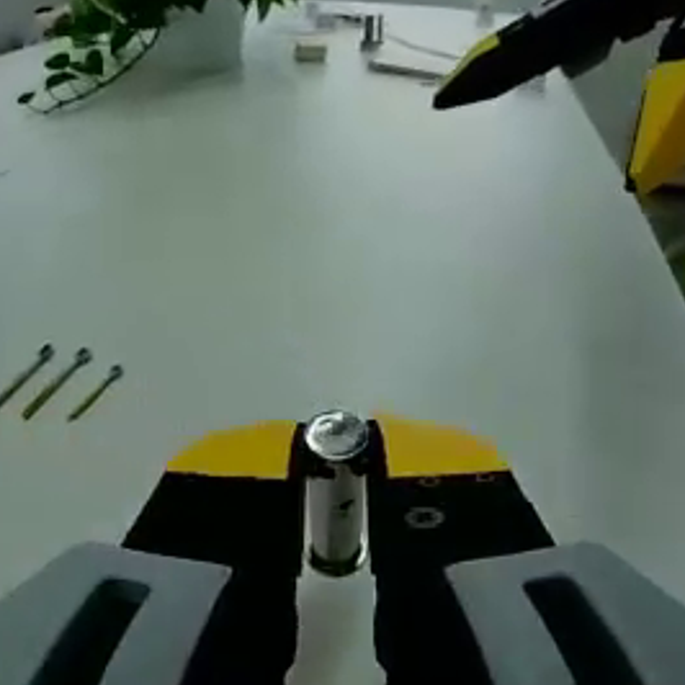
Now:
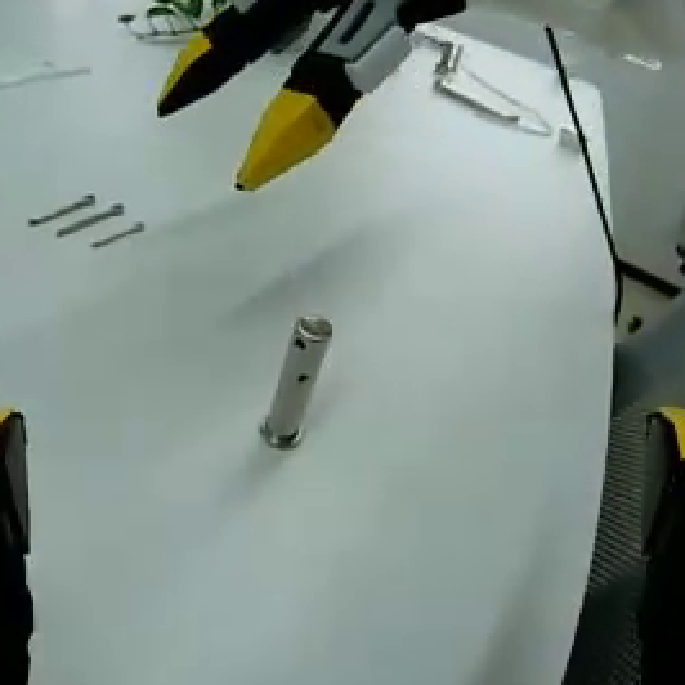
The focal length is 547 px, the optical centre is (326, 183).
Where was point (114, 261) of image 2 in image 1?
[99, 431]
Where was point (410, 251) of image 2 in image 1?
[434, 281]
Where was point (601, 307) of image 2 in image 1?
[653, 260]
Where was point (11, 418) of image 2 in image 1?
on the gripper
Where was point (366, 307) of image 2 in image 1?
[420, 378]
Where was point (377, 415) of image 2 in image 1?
hidden
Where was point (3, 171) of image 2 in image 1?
out of view
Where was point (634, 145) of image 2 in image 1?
hidden
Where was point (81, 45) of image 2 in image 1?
out of view
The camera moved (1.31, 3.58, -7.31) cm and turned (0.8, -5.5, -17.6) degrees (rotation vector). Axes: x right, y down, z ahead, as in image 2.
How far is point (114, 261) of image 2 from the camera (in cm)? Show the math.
In image 1: (99, 431)
Lens distortion: too large to triangulate
Depth by eye ~ 28.7 cm
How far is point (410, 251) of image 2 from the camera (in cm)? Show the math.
In image 1: (434, 281)
Lens distortion: small
Without the rotation = (434, 281) rotated by (-0.8, 5.5, 17.6) degrees = (452, 328)
Parallax in y = 328 - 251 = 77 px
Pixels from centre = 328 - 183 = 145 px
Depth = (focal length * move down - pixels from centre * move ahead) / parallax = (547 * 3.58 - 145 * (-7.31)) / 77 = (1958.26 - (-1059.95)) / 77 = 3018.21 / 77 = 39.2 cm
